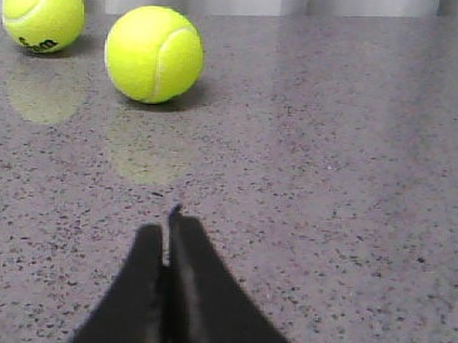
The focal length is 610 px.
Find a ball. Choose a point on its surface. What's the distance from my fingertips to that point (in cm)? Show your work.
Where the fingertips would meet: at (174, 267), depth ≈ 11.7 cm
Ball: at (154, 54), depth ≈ 39.9 cm
Ahead = object depth − fingertip depth = 39.9 − 11.7 = 28.2 cm
Right of the fingertips ≈ -0.6 cm
Down from the fingertips ≈ -6.0 cm
Distance = √(ahead² + right² + down²) = √(28.2² + (-0.6)² + (-6.0)²) = 28.8 cm
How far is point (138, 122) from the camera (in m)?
0.40
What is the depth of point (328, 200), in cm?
32.4
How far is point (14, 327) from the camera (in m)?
0.23
